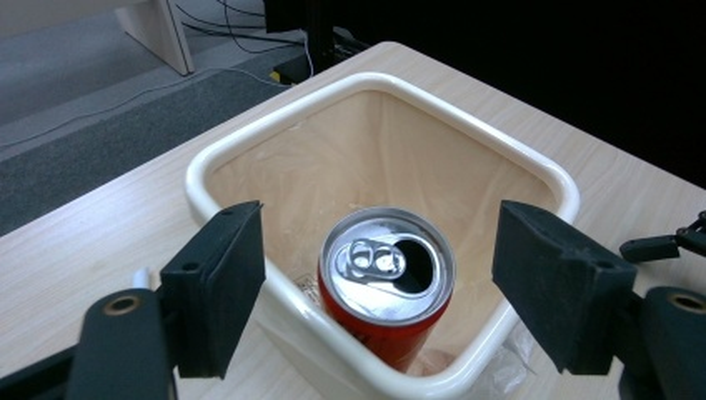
Query: Does the can fit in 36 millimeters of space side to side? (Y/N)
Result: N
